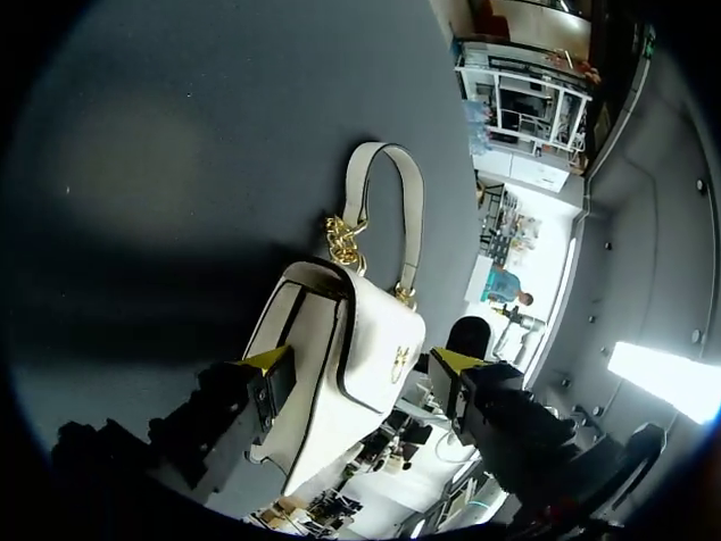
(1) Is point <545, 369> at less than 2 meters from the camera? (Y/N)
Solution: N
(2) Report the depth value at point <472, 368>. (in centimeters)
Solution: 7.5 centimeters
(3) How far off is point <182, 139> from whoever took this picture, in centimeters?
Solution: 6.2 centimeters
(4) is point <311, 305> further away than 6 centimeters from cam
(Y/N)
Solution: Y
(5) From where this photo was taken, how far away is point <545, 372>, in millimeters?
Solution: 3774 millimeters
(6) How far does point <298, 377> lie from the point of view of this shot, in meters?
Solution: 0.104 meters
